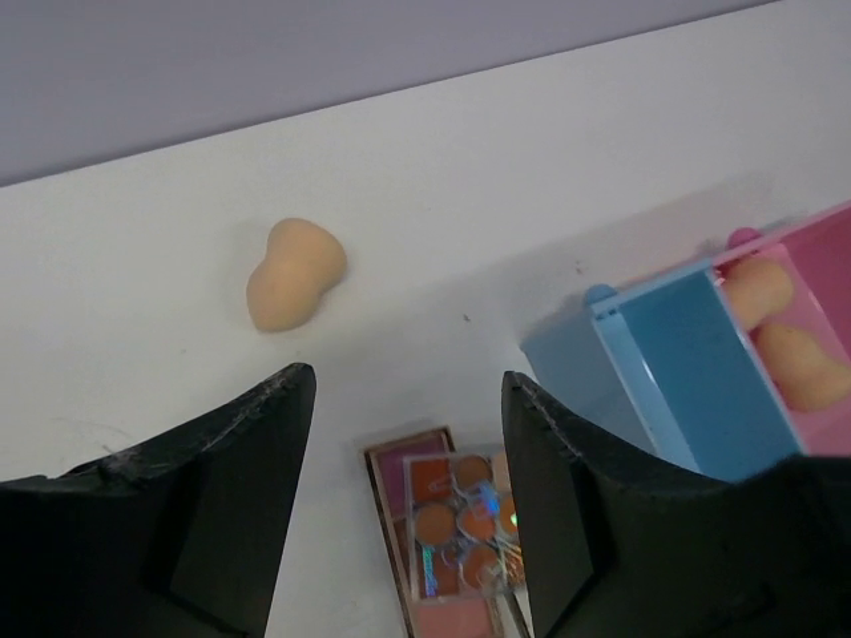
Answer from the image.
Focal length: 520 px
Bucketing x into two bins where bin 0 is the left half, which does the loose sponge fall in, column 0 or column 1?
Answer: column 0
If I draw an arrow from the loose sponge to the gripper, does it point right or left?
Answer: right
